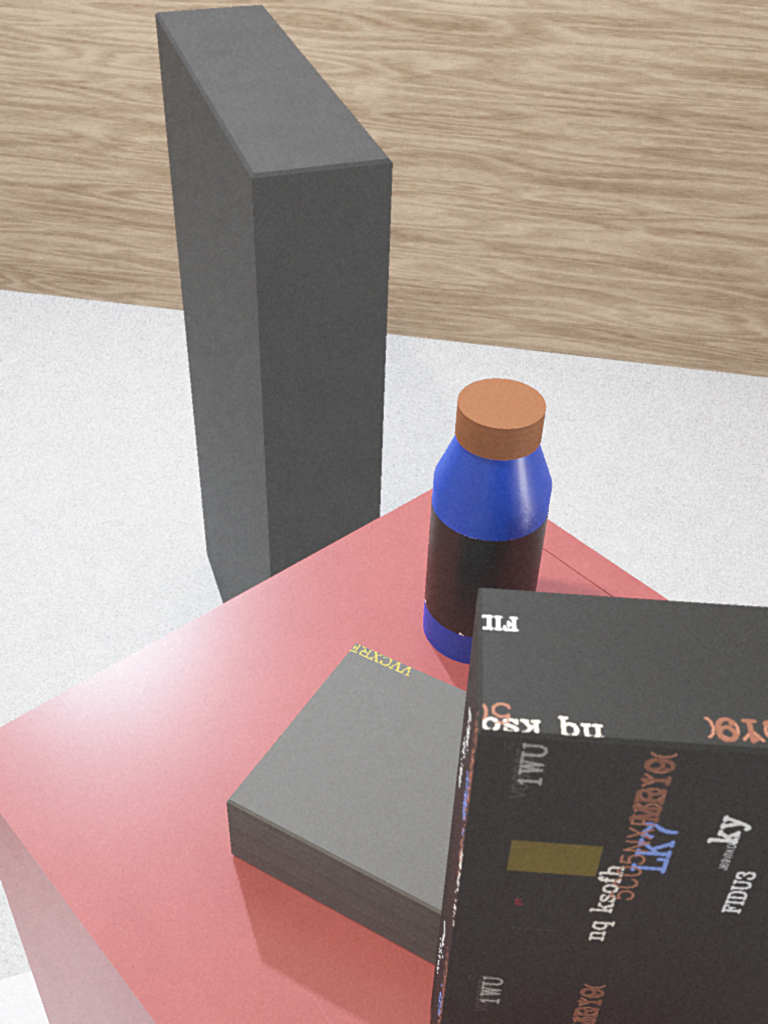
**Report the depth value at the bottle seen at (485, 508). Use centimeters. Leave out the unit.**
39

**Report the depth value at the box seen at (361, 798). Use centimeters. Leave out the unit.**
35

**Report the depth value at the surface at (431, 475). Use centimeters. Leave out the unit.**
252

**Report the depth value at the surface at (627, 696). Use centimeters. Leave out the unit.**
20

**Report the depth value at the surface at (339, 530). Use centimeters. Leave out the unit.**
158

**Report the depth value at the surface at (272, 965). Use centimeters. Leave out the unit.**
34

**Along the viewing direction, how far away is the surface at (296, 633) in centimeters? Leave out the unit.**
45

